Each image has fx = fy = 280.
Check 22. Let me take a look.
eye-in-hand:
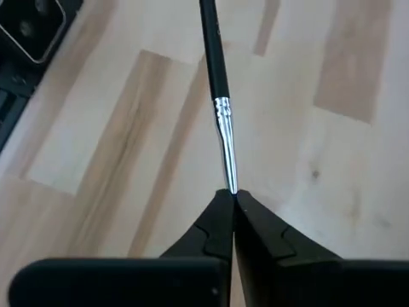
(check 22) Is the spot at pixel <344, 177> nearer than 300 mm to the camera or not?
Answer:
Yes
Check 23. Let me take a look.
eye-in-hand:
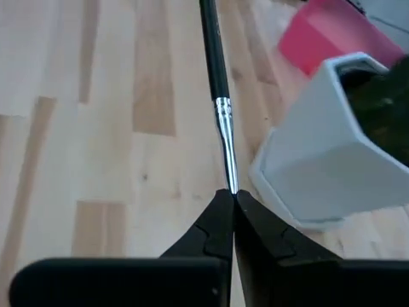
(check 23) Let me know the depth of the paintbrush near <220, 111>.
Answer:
~114 mm
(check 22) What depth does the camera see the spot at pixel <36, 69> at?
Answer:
~186 mm
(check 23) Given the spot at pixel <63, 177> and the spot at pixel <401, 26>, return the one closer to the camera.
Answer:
The spot at pixel <63, 177>
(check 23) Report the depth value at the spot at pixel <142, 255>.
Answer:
~227 mm
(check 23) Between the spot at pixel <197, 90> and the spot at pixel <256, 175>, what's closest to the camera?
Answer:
The spot at pixel <256, 175>
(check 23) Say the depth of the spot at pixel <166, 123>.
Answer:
~304 mm
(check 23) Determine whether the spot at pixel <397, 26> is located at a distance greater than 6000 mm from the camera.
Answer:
No
